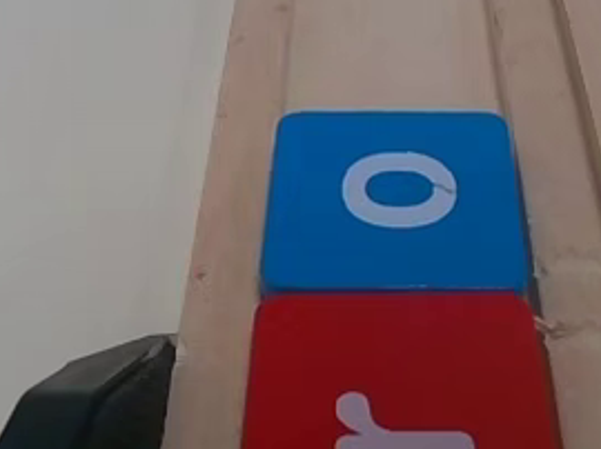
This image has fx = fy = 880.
[request] Give the depth of the spot at [159, 407] relative to the camera. [metres] Round it.
[reply] 0.09
[request] The spot at [386, 212] or the spot at [163, 245]: which one is farther away from the camera?
[reply] spot at [163, 245]
[request] If I'm looking through this camera, how far away is the spot at [524, 234], in metres? Round it.
[reply] 0.11
[request] Estimate the distance between the camera and the spot at [239, 332]. [metres] Round it.
[reply] 0.10
[request] Depth check: is the spot at [412, 350] in front of the spot at [165, 90] from the camera's point of view?
[reply] yes
[request] distance between the spot at [239, 332] and the spot at [524, 234], in metres? Round it.
[reply] 0.04
